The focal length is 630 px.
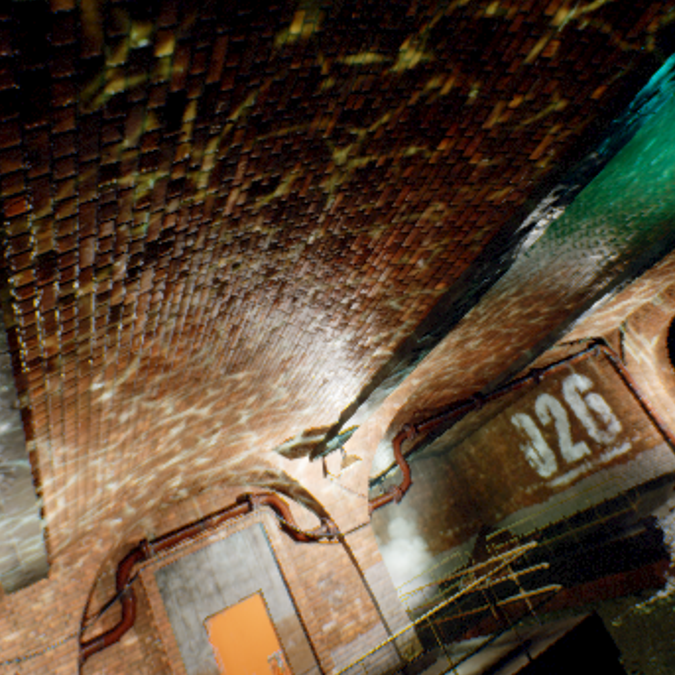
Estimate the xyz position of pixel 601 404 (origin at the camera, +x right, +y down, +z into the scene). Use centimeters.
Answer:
(760, 184, 1831)

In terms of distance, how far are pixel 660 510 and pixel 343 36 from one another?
49.6 ft

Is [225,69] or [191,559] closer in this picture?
[225,69]

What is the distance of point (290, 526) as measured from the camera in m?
12.2

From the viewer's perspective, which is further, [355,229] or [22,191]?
[355,229]

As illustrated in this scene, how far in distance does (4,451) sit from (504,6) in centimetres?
481

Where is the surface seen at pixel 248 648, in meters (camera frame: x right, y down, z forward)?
(-1.46, 5.10, 11.15)

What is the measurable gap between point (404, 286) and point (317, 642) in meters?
7.44

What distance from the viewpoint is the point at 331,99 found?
12.4 feet

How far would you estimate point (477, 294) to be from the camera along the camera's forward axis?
732 cm

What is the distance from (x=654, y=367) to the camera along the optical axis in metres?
16.5

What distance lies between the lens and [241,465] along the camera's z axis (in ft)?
37.0

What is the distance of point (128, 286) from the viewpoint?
4351 mm

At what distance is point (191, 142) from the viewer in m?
3.44

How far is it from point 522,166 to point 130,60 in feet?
12.0

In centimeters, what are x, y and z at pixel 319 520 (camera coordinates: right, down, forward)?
(-33, 345, 1258)

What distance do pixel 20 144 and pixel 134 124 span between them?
0.56m

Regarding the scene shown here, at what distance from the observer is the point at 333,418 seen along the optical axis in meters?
10.3

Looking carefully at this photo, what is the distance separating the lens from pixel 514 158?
5188 mm

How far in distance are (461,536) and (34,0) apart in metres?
24.5

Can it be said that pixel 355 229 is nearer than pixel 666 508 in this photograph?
Yes

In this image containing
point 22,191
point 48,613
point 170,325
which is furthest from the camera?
point 48,613

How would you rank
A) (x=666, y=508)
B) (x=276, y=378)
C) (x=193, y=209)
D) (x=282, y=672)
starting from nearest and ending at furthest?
(x=193, y=209) → (x=276, y=378) → (x=282, y=672) → (x=666, y=508)
